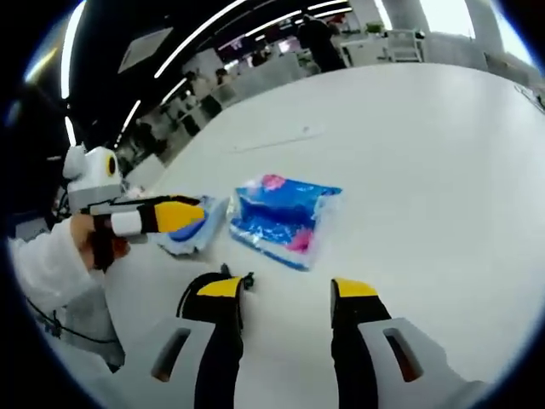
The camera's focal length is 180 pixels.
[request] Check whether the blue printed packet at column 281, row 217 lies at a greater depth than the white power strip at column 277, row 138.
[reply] No
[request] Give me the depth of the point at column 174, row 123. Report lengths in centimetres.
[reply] The depth is 360.1 centimetres.
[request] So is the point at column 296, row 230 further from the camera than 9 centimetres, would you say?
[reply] Yes
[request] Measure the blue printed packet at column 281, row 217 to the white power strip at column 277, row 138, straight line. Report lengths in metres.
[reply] Roughly 0.233 metres in a straight line.
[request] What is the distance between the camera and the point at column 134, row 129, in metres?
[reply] The point at column 134, row 129 sits about 3.201 metres away.
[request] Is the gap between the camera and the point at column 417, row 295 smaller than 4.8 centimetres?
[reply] No
